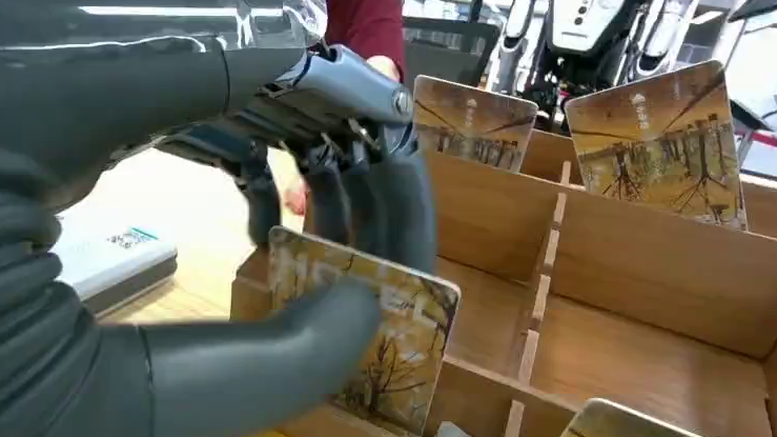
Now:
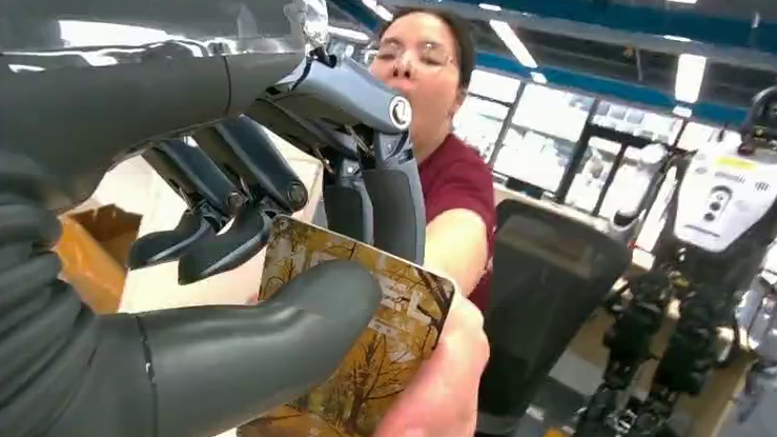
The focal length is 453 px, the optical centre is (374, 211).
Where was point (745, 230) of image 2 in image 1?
[607, 26]
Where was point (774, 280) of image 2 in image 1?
[630, 64]
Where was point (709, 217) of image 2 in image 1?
[578, 21]
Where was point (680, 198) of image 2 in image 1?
[555, 8]
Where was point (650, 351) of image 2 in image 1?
hidden
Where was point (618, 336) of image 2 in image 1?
hidden
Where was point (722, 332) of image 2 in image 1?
hidden
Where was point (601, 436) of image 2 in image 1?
hidden
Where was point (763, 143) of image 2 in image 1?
out of view
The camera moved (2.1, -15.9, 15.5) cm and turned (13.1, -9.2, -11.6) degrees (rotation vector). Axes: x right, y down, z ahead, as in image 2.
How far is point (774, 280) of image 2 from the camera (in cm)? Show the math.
In image 1: (630, 64)
Lens distortion: small
With the camera's turn undone = (630, 64) rotated by (-13.1, 9.2, 11.6) degrees = (741, 227)
Parallax in y = 227 − 280 = -53 px
Pixels from centre = 227 − 211 = 16 px
Depth = (focal length × move down − pixels from centre × move ahead) ÷ parallax = (453 × (-15.9) − 16 × 15.5) ÷ (-53) = (-7202.7 − 248) ÷ (-53) = -7450.7 ÷ (-53) = 140.6 cm
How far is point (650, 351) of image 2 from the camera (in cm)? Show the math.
In image 1: hidden, so can't triangulate
Depth by eye ≈ 169.4 cm
